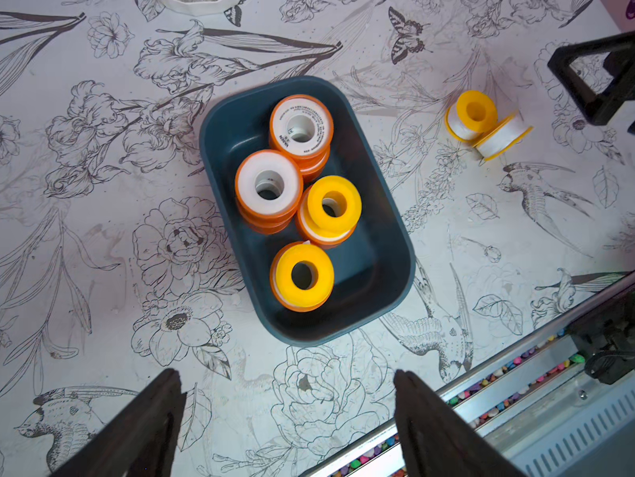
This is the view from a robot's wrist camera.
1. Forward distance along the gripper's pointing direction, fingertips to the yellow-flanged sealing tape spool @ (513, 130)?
0.268 m
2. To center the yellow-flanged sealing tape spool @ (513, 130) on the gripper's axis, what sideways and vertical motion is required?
0.262 m to the right, 0.048 m up
